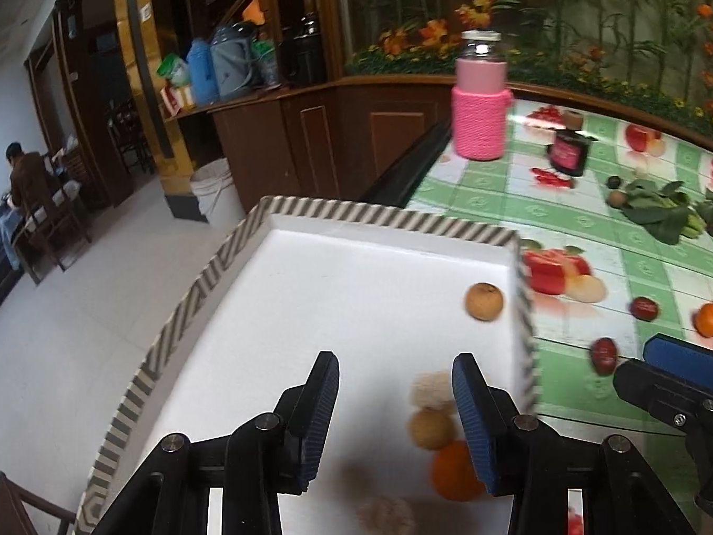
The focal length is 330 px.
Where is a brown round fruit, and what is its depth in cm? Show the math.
Location: (484, 298)
Edge pixels: (466, 293), (502, 310)
Size in the image = sqrt((502 - 466)^2 + (310 - 293)^2) = 40 px
True size: about 2.8 cm
Distance from the camera = focal length * true size / size in the image = 330 * 2.8 / 40 = 23.1 cm
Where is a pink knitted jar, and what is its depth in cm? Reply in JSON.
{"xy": [478, 115], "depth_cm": 38.0}
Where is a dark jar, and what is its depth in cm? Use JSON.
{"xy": [569, 151], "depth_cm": 37.7}
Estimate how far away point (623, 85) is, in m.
0.852
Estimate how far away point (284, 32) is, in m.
1.034
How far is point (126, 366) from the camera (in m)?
1.044
